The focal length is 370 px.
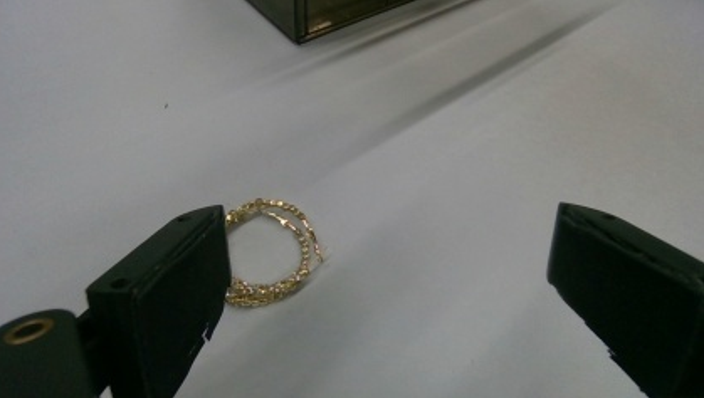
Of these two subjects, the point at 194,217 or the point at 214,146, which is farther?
the point at 214,146

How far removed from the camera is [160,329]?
0.06m

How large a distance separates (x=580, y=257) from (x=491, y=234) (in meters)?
0.09

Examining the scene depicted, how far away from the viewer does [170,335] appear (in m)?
0.07

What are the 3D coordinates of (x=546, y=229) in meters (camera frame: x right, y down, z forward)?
(0.095, 0.015, 0.178)

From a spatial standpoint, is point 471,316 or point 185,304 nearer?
point 185,304

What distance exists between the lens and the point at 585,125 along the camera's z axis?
22.3cm

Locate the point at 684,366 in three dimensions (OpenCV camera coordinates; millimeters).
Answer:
(56, 28, 61)

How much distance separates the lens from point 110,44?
0.22 meters

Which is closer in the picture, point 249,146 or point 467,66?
point 249,146

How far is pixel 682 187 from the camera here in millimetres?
202

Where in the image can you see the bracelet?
(271,251)

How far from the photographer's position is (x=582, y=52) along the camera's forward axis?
0.27 meters

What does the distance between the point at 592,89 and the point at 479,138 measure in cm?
10.3

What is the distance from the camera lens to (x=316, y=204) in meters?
0.17

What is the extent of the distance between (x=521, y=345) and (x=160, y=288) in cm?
13.8

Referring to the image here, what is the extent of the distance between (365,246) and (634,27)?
0.30 metres

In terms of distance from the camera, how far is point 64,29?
0.23 m
